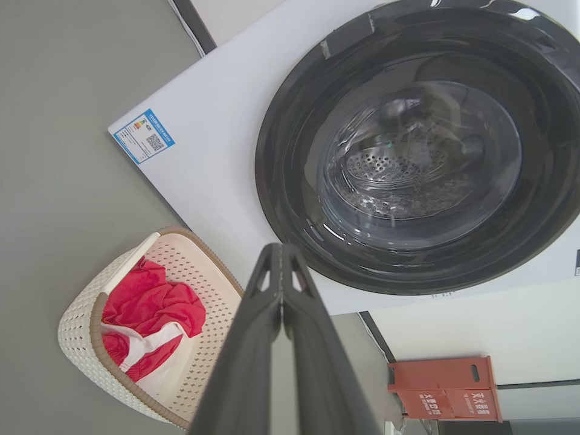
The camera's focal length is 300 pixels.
The camera's distance to the spot at (403, 225) comes out to 21.4 inches.
The camera's distance to the spot at (19, 322) comes out to 14.5 inches.
The camera's distance to the spot at (506, 266) comes out to 19.3 inches.
The camera's distance to the red-orange box seen at (446, 387) comes out to 56.1 inches.
The camera's distance to the spot at (551, 167) comes out to 15.2 inches.
The camera's distance to the spot at (39, 66) comes out to 18.5 inches.
Ranking the spot at (393, 292) and the spot at (461, 403) by depth, the farther comes out as the spot at (461, 403).
